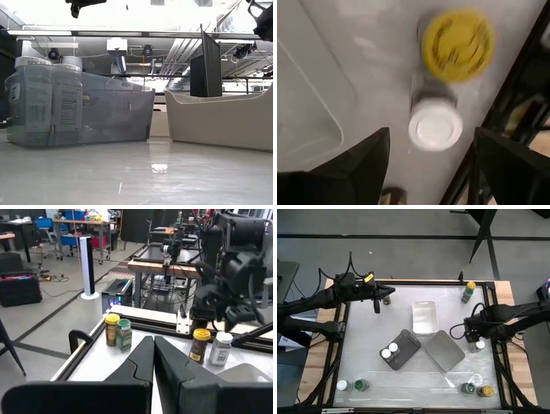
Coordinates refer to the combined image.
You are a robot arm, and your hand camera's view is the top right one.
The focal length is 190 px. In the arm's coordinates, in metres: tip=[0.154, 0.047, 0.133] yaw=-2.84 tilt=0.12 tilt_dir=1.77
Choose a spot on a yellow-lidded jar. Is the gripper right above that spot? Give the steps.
Yellow-lidded jar: pixel (458, 37)
Spot straight below the gripper: (430, 103)
Gap right in the image ≈ 0.016 m
Gap up in the image ≈ 0.049 m
Image right, in the arm's axes = (cos(yaw), sin(yaw)) = (cos(-2.84), sin(-2.84)) = (-0.955, -0.297)
Image up, in the arm's axes = (-sin(yaw), cos(yaw)) = (0.297, -0.955)
Move = gap right × image right + gap up × image up = 0.016 × (-0.955, -0.297) + 0.049 × (0.297, -0.955) = (-0.001, -0.052) m
Goal = tip + move = (0.154, 0.047) + (-0.001, -0.052) = (0.153, -0.005) m
Length of the move = √((-0.001)² + (-0.052)²) = 0.052 m
Lined up (within 0.02 m)? 0.052 ≥ 0.02, so no
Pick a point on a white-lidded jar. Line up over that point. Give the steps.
White-lidded jar: pixel (434, 125)
Spot straight below the gripper: (430, 103)
Gap right in the image ≈ 0.004 m
Gap up in the image ≈ -0.017 m
Image right, in the arm's axes = (cos(yaw), sin(yaw)) = (cos(-2.84), sin(-2.84)) = (-0.955, -0.297)
Image up, in the arm's axes = (-sin(yaw), cos(yaw)) = (0.297, -0.955)
Move = gap right × image right + gap up × image up = 0.004 × (-0.955, -0.297) + (-0.017) × (0.297, -0.955) = (-0.009, 0.015) m
Goal = tip + move = (0.154, 0.047) + (-0.009, 0.015) = (0.145, 0.062) m
Length of the move = √((-0.009)² + 0.015²) = 0.017 m
Already lined up (within 0.02 m)? 0.017 < 0.02, so yes
